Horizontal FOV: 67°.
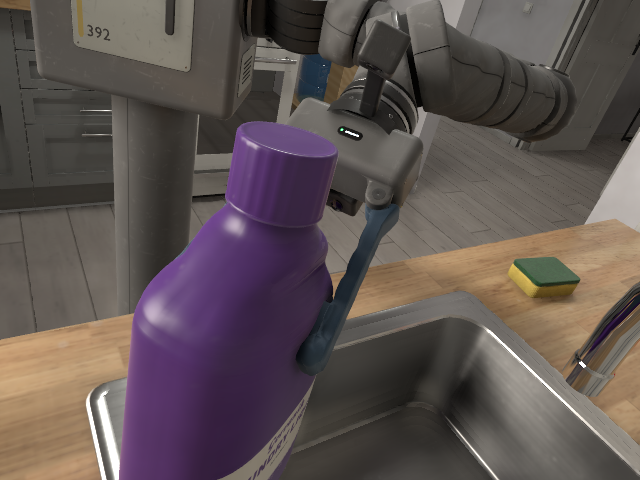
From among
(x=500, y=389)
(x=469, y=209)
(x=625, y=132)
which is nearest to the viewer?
(x=500, y=389)

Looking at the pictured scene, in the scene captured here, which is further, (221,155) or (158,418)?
(221,155)

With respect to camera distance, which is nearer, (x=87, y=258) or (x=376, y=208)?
(x=376, y=208)

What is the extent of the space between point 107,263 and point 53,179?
0.46m

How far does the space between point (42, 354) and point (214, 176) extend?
1999mm

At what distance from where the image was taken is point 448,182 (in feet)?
11.28

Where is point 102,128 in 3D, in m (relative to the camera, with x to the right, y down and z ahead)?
(-0.931, -0.477, 2.065)

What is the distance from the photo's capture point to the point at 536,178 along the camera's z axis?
3.88m

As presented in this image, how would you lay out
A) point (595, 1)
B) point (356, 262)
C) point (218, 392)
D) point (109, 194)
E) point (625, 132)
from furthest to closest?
point (625, 132)
point (595, 1)
point (109, 194)
point (356, 262)
point (218, 392)

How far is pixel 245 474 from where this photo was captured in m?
0.30

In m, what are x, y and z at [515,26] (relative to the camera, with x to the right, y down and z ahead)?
(1.740, -1.901, 4.296)

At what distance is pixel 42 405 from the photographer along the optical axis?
1.464ft

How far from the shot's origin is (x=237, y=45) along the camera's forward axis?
2.367 ft

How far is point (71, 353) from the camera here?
19.67 inches

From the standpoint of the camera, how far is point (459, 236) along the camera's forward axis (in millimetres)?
2807

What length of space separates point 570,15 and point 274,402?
4529 mm

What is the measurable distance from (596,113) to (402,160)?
16.755ft

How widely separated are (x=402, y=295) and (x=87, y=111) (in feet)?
5.74

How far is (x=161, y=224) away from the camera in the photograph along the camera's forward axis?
94.4 centimetres

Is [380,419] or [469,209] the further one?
[469,209]

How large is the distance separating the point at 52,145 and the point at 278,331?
211.8cm

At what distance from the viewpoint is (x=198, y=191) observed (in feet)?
8.10

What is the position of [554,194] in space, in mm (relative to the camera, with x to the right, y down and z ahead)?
(1784, -346, 3671)
